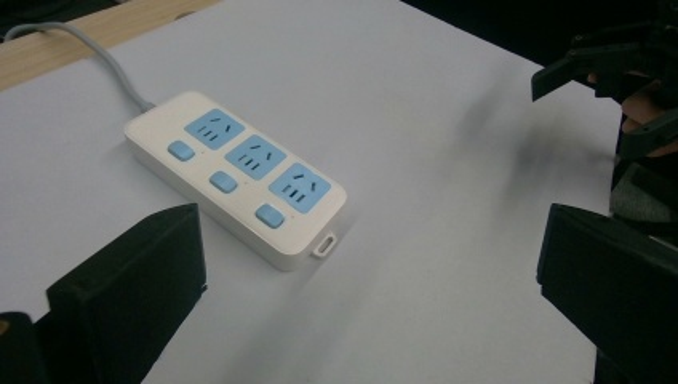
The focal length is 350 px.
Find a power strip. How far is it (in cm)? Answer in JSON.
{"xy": [255, 188], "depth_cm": 24.5}
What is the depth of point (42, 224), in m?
0.23
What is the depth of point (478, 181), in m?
0.33
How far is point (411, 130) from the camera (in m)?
0.35
